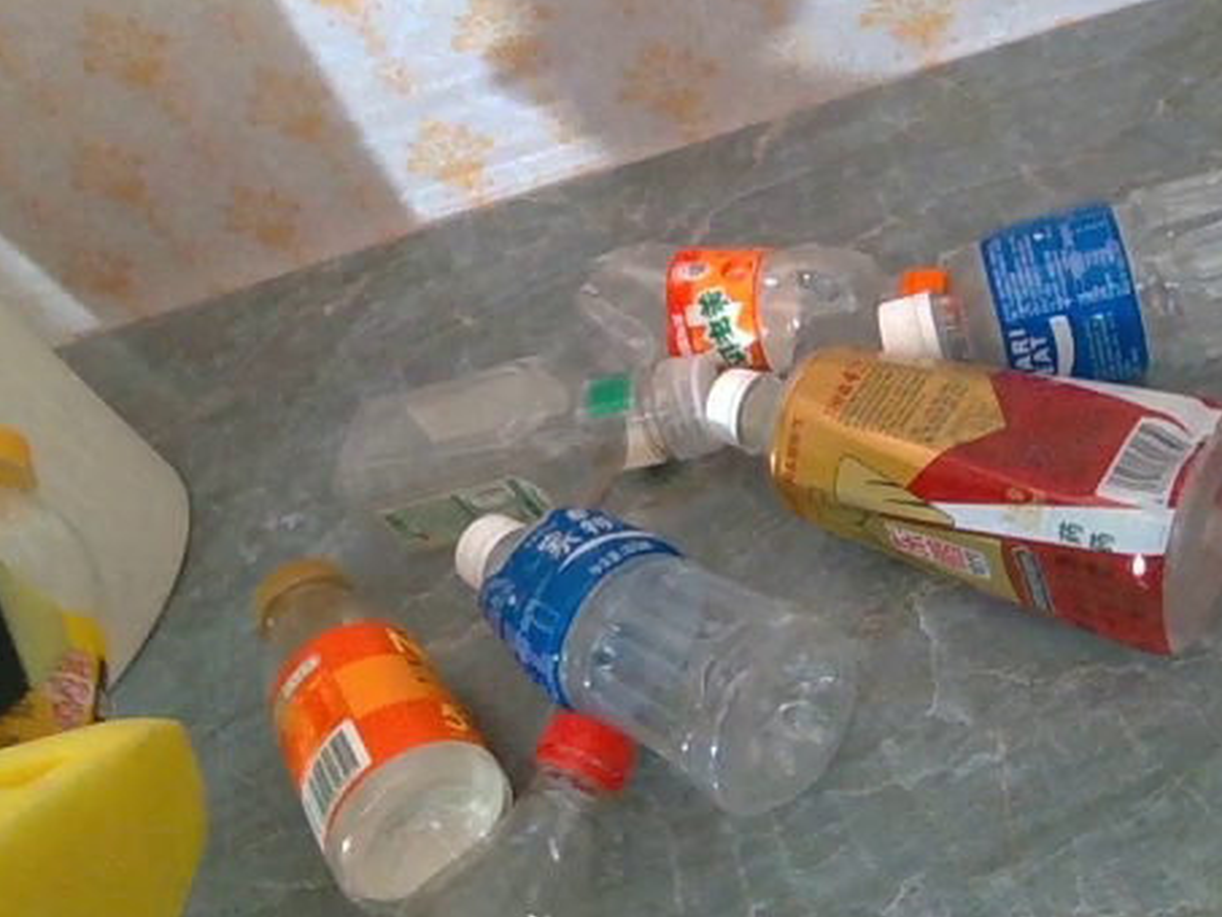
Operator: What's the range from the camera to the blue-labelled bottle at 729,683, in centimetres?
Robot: I'd say 29.6 centimetres.
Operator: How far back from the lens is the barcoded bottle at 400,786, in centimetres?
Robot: Roughly 31.6 centimetres from the viewpoint.
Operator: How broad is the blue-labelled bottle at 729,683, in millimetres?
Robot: roughly 55 millimetres
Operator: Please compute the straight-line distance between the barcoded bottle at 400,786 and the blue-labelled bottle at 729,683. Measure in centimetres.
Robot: That's roughly 10.8 centimetres.
